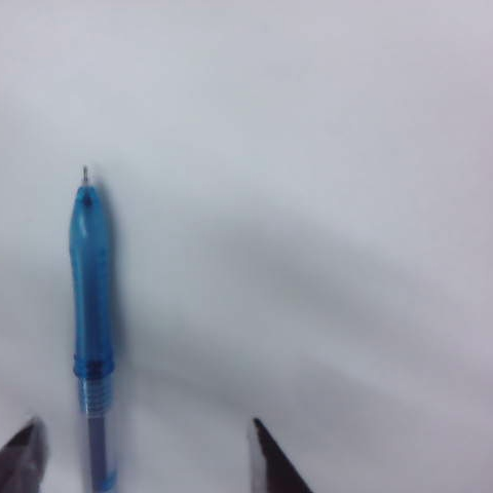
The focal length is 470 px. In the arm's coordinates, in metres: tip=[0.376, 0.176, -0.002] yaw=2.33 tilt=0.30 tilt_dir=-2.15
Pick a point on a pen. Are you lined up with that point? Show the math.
Pen: pixel (87, 236)
Going straight down, the gripper lands at: (172, 338)
Error right in the image ≈ -0.020 m
Error up in the image ≈ 0.033 m
Image right, in the arm's axes = (cos(yaw), sin(yaw)) = (cos(2.33), sin(2.33)) = (-0.688, 0.725)
Image up, in the arm's axes = (-sin(yaw), cos(yaw)) = (-0.725, -0.688)
Move = error right * image right + error up * image up = -0.020 * (-0.688, 0.725) + 0.033 * (-0.725, -0.688) = (-0.010, -0.037) m
Goal = tip + move = (0.376, 0.176) + (-0.010, -0.037) = (0.366, 0.139) m
Distance to move = sqrt((-0.010)^2 + (-0.037)^2) = 0.038 m
Lined up (within 0.02 m)? 0.038 >= 0.02, so no
